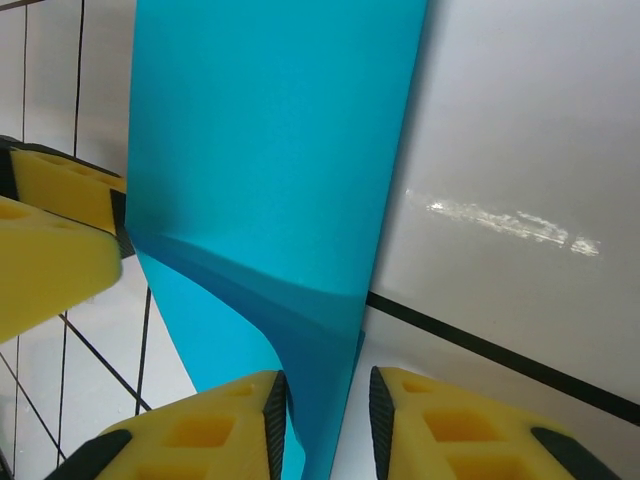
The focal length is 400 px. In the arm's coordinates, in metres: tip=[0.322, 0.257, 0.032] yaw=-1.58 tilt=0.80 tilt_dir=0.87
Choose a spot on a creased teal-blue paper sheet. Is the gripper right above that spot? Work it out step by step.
Creased teal-blue paper sheet: at (267, 104)
Where the gripper would land: (376, 367)
Error right in the image ≈ -0.026 m
Error up in the image ≈ 0.075 m
Image right, in the arm's axes = (cos(yaw), sin(yaw)) = (cos(-1.58), sin(-1.58)) = (-0.009, -1.000)
Image up, in the arm's axes = (-sin(yaw), cos(yaw)) = (1.000, -0.009)
Move = error right * image right + error up * image up = -0.026 * (-0.009, -1.000) + 0.075 * (1.000, -0.009) = (0.075, 0.025) m
Goal = tip + move = (0.322, 0.257) + (0.075, 0.025) = (0.397, 0.282) m
Distance to move = sqrt(0.075^2 + 0.025^2) = 0.079 m
Lined up (within 0.02 m)? 0.079 >= 0.02, so no
